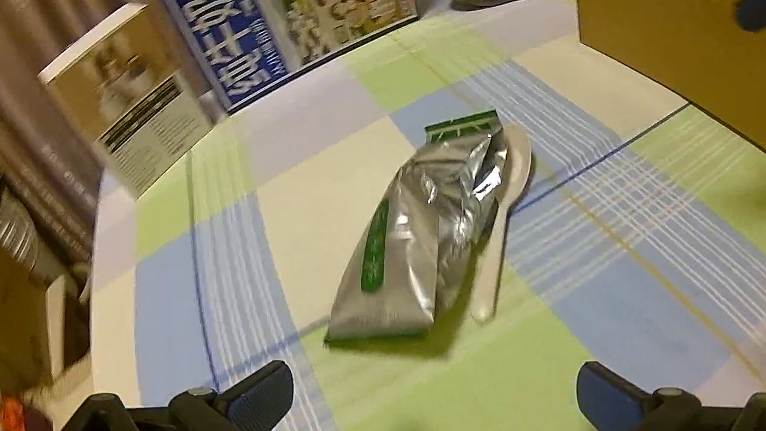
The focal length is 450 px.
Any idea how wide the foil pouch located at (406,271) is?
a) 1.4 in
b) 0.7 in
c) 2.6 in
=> c)
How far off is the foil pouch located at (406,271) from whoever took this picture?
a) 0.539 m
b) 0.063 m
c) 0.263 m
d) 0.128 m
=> c)
